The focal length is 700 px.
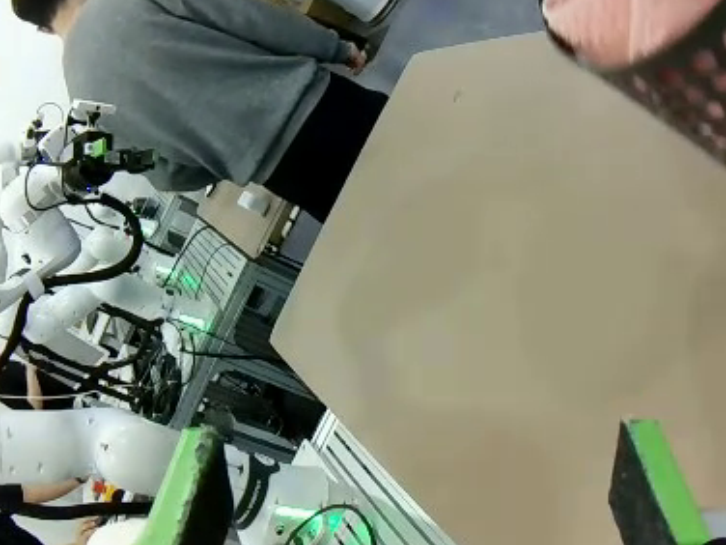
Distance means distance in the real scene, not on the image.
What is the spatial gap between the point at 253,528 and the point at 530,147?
2.430ft

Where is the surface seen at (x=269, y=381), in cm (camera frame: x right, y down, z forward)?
(-33.8, 39.2, 247.8)

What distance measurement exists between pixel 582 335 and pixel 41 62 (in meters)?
3.479

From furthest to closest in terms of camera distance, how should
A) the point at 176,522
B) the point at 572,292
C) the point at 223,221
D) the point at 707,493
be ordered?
the point at 223,221, the point at 572,292, the point at 707,493, the point at 176,522

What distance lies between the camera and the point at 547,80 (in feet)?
2.735

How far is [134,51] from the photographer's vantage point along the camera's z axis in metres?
1.470

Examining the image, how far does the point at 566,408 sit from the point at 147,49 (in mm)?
1264

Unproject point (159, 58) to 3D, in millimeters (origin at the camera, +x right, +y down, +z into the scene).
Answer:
(-461, -476, 1476)

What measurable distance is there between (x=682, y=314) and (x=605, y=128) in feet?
0.846

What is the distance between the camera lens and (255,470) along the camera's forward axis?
1.083m

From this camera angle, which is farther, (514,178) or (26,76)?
(26,76)

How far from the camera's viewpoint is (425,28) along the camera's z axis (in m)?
3.583

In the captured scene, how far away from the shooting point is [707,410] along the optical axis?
466mm

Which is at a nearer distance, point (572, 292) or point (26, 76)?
point (572, 292)

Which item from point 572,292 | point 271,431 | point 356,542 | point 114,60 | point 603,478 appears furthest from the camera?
point 271,431

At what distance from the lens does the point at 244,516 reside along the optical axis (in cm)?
107.6

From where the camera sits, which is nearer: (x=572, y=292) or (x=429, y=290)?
(x=572, y=292)

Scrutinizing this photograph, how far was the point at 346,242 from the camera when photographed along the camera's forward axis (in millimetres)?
1143

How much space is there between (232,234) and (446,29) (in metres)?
1.814

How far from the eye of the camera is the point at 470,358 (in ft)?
2.439

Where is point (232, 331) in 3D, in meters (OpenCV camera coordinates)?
(-0.409, 0.185, 2.164)

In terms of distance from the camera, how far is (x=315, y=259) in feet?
4.031

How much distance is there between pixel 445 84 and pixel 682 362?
2.282 feet
